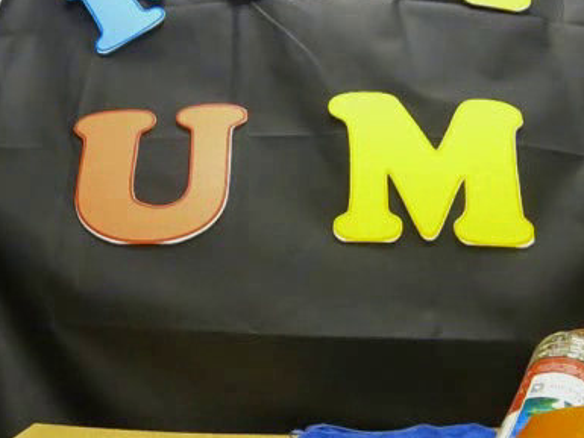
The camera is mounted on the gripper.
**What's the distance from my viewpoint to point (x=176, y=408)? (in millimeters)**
Around 717 mm

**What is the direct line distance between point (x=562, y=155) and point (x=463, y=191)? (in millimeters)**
Around 235 mm

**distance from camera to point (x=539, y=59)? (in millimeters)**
Around 859 mm

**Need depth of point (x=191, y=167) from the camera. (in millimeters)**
Around 837 mm

